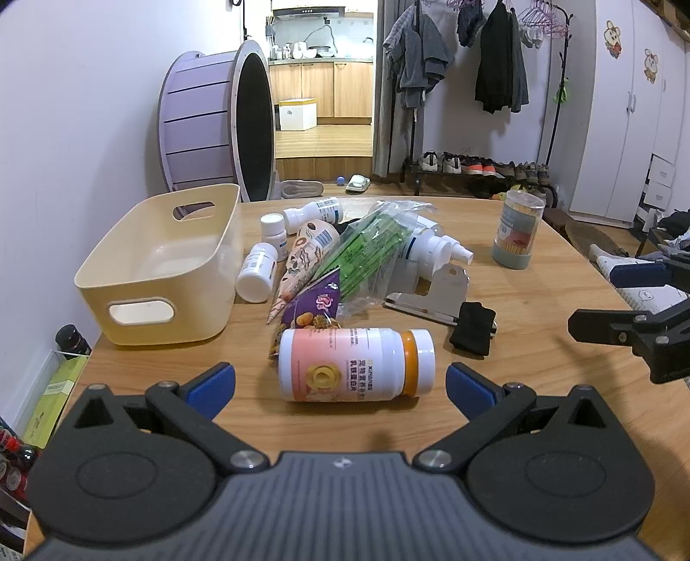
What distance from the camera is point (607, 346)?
0.751ft

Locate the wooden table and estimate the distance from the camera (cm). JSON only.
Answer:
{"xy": [539, 311], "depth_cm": 27.5}

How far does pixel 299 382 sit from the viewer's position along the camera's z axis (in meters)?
0.180

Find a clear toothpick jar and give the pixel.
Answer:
(518, 231)

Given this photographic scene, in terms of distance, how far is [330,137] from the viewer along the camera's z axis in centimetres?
257.2

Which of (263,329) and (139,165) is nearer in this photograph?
(263,329)

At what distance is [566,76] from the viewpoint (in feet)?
4.426

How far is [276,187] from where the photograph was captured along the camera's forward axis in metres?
1.653

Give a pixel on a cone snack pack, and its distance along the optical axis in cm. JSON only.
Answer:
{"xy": [302, 263], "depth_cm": 29.6}

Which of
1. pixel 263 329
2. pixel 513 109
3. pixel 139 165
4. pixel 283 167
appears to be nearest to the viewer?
pixel 263 329

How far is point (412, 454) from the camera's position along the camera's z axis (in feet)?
0.572

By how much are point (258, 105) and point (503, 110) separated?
1565 mm

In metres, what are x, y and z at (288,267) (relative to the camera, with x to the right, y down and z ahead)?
(-0.050, -0.021, 0.297)

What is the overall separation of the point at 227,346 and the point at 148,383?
7.3 centimetres

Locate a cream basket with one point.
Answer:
(130, 276)

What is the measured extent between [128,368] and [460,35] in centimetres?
211.2

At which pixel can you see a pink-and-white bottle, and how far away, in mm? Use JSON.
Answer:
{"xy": [354, 365], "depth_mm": 180}

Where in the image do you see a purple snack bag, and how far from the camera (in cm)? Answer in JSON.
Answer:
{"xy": [315, 307], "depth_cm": 23.4}

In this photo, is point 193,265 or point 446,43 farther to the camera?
point 446,43

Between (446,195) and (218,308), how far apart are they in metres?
1.971

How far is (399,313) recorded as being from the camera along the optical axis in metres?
0.278

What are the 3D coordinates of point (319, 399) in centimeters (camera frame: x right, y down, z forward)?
(-1.3, 6.6, 18.7)

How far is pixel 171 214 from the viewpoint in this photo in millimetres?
357
